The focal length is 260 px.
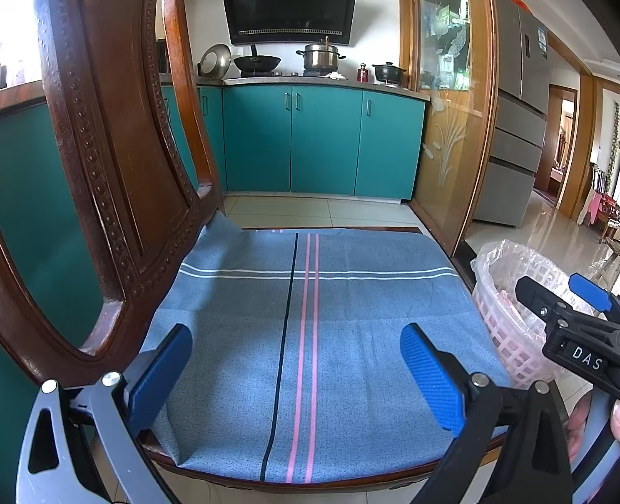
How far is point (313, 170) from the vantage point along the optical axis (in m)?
1.56

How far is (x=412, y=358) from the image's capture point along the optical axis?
0.10 meters

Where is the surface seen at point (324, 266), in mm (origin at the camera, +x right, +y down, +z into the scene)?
(22, 21, 380)

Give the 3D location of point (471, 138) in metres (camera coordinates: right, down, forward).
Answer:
(0.771, -0.531, 0.942)

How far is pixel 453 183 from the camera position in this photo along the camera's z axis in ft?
3.79

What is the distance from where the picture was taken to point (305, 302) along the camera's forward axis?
12.54 inches

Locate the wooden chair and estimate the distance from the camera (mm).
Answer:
(108, 185), 161 mm

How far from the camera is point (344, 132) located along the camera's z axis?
1.42m

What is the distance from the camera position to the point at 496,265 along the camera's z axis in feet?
1.17

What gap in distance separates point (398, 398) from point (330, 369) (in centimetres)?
7.6

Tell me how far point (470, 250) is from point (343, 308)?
1.29 meters

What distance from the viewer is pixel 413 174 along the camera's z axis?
5.165ft

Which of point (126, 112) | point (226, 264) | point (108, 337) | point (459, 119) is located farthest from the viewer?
point (459, 119)

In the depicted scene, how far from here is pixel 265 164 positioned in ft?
4.99

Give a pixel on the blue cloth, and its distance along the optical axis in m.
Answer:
[326, 319], 0.295 m

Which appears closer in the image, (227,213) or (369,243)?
(369,243)

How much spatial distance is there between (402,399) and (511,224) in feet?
6.93

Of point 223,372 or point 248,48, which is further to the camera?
point 248,48

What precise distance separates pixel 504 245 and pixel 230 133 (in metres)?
1.50
